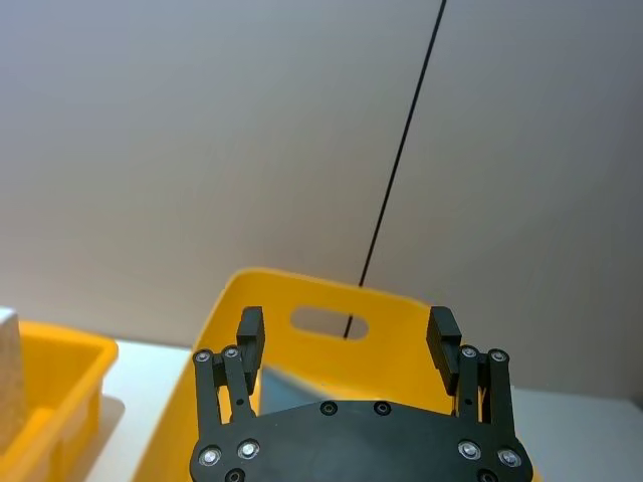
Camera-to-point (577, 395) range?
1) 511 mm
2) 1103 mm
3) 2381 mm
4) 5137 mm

1)

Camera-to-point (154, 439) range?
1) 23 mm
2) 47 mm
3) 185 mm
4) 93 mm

3)

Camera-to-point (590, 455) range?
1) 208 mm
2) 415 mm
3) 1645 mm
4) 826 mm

2)

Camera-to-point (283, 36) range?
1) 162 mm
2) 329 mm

2)

